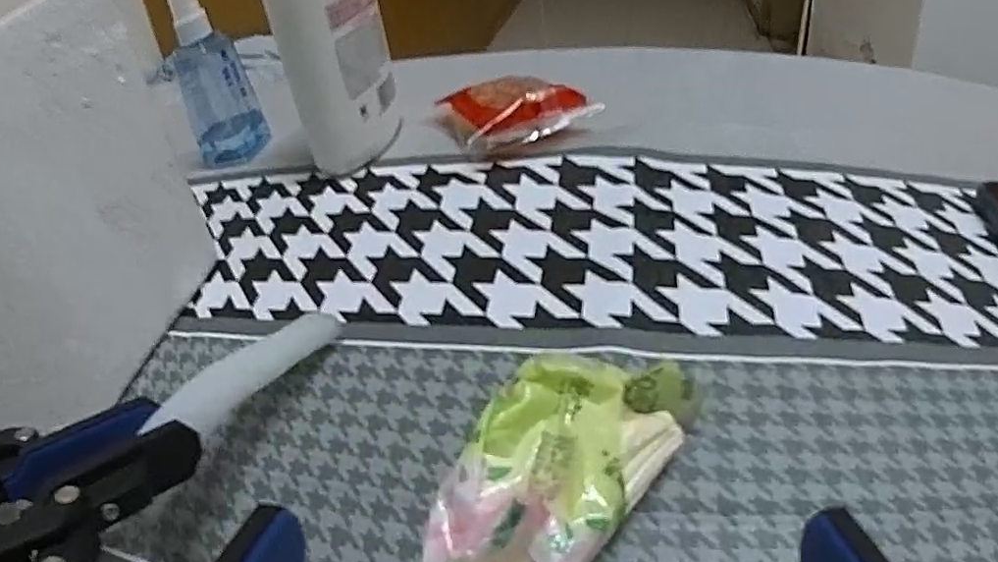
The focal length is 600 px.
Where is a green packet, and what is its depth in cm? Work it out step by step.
Pixel: (551, 485)
Edge pixels: (474, 429), (614, 535)
Apparent span = sqrt((614 - 474)^2 + (535 - 429)^2) = 176 px
Real span ≈ 4.4 cm
Depth = focal length * real span / apparent span = 600 * 4.4 / 176 = 15.0 cm
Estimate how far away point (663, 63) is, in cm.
37.3
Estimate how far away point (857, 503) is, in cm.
15.7
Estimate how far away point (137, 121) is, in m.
0.196
